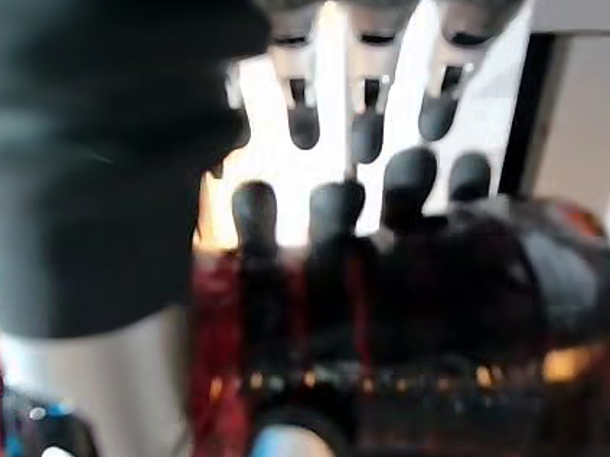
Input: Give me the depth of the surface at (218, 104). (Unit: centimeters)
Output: That's 6.6 centimeters.
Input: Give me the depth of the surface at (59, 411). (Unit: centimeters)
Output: That's 8.0 centimeters.
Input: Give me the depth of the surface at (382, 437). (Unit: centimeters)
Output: That's 10.6 centimeters.
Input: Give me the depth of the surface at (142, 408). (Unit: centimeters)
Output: That's 8.1 centimeters.
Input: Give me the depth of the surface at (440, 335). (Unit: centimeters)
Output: That's 10.9 centimeters.
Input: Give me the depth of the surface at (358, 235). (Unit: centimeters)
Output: That's 13.0 centimeters.
